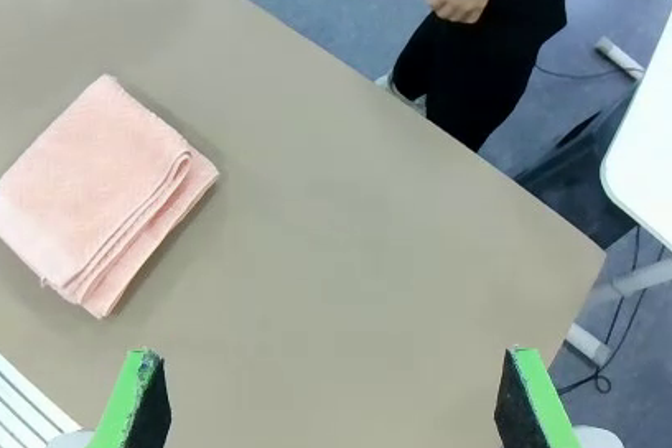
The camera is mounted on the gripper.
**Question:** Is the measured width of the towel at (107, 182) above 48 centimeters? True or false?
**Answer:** False

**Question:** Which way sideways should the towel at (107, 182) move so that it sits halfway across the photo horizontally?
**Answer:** right

